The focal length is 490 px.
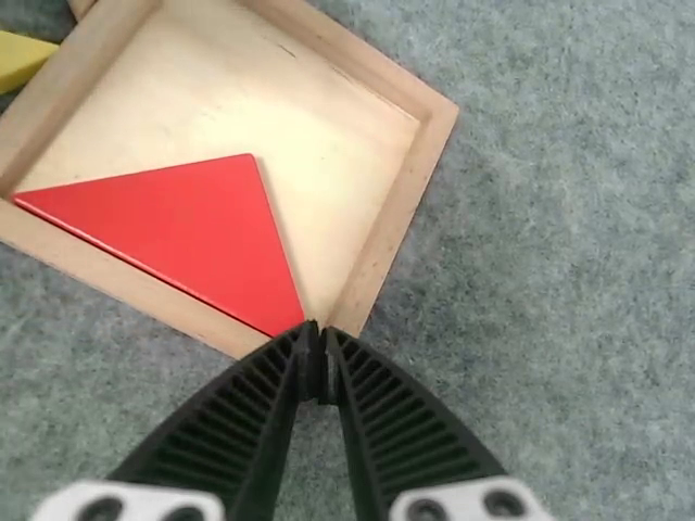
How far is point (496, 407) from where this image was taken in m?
0.18

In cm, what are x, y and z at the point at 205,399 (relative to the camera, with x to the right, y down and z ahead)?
(-3.0, 2.7, 9.7)

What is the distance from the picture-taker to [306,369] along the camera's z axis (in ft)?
0.40

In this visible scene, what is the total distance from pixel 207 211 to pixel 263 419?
7.4cm

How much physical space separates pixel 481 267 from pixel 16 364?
154 mm

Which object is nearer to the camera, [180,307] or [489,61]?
[180,307]

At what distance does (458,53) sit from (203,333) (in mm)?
153

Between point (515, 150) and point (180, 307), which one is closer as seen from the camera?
point (180, 307)

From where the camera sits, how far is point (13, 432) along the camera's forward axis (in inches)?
5.17

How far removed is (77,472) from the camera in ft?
0.44

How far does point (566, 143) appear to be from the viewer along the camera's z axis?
0.713 ft

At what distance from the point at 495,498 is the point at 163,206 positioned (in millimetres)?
119

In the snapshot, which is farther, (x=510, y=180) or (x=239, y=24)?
(x=510, y=180)

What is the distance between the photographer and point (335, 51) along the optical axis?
18.7 centimetres

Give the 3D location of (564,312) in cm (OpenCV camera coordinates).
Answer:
(8.3, 2.1, 19.9)

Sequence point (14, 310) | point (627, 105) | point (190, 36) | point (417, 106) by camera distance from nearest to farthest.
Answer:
point (14, 310) < point (190, 36) < point (417, 106) < point (627, 105)

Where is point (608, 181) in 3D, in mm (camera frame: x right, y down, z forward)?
(112, -36, 221)

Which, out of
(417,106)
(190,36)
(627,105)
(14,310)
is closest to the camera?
(14,310)

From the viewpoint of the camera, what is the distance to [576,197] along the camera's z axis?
21.3 centimetres

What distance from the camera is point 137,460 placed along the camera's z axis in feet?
0.26

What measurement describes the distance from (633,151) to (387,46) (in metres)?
0.13

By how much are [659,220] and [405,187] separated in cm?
13.0

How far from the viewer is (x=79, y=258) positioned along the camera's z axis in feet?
0.46
